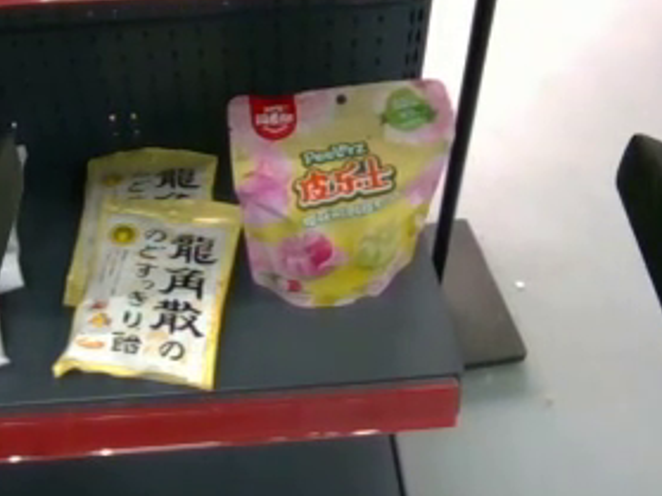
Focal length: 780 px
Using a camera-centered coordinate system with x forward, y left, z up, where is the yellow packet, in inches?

25.5, 3.7, -4.5

